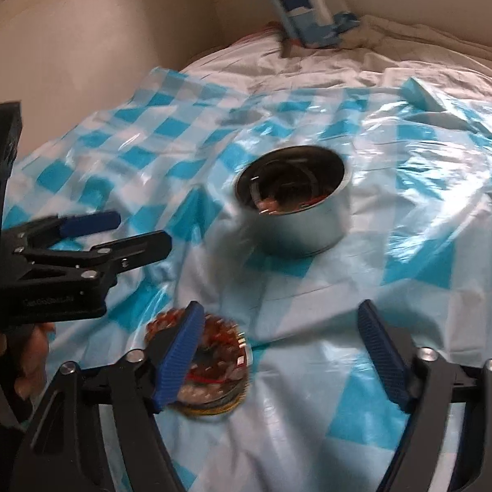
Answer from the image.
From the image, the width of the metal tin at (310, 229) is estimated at 8.5 cm.
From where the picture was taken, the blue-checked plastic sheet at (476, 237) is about 15.0 cm away.
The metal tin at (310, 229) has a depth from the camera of 18.3 cm.
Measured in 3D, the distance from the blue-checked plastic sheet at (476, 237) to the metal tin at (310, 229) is 13.1 cm.
